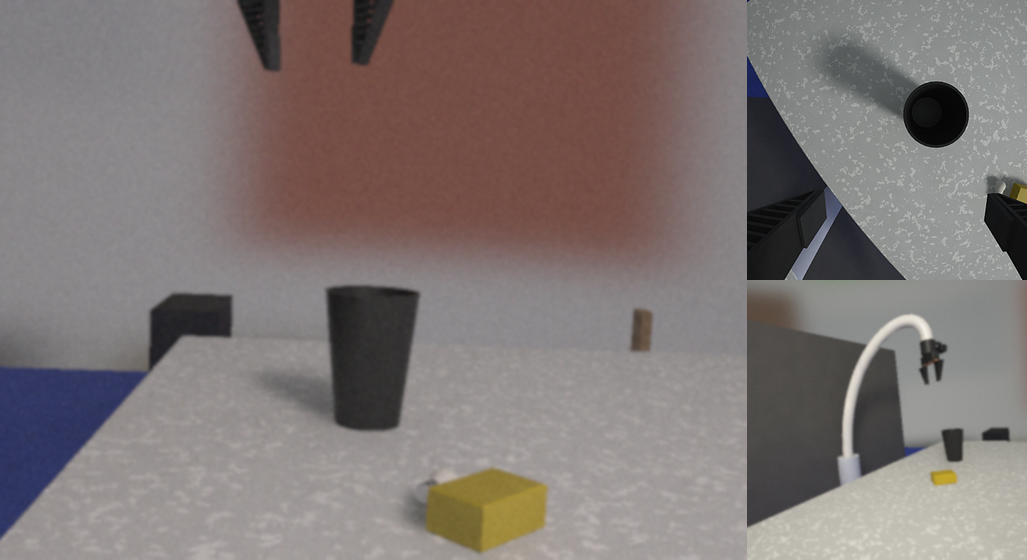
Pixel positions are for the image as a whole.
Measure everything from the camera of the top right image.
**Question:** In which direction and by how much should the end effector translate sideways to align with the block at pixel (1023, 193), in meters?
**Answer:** 0.197 m right

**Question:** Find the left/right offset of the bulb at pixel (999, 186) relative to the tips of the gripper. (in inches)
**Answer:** 6.0 in right

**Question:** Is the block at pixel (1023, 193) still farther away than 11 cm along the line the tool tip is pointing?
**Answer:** yes

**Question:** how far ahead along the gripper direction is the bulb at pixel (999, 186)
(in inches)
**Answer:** ~10.3 in

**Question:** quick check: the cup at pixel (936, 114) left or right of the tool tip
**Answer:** right

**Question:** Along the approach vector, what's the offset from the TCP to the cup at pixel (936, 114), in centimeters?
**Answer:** ~27.5 cm

